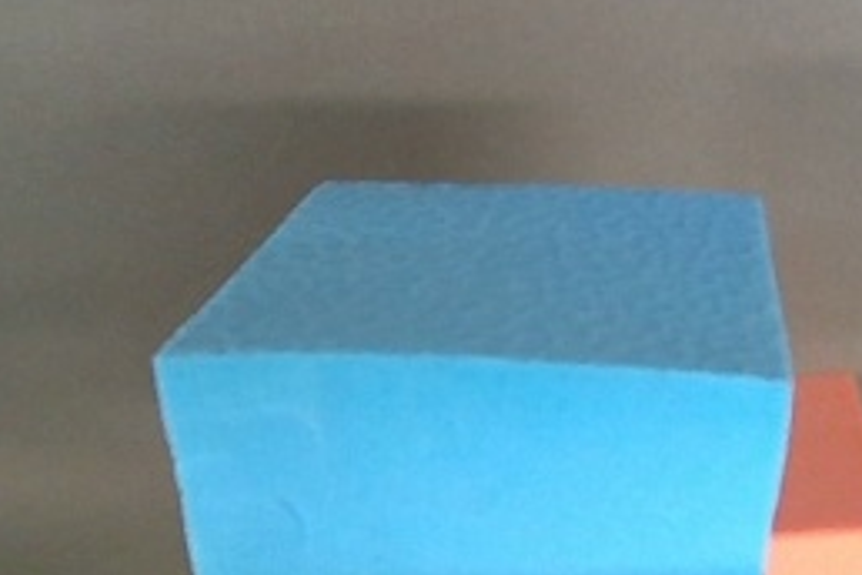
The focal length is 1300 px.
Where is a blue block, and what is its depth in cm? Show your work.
Position in the image: (479, 419)
Endpoints: (187, 534), (765, 560)
Apparent span = sqrt((765 - 187)^2 + (560 - 534)^2) = 579 px
True span ≈ 5.5 cm
Distance = focal length * true span / apparent span = 1300 * 5.5 / 579 = 12.3 cm
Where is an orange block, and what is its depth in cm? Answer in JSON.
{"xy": [833, 573], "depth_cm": 24.1}
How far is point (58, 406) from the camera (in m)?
0.303
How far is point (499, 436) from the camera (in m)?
0.118
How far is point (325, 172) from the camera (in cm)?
28.1
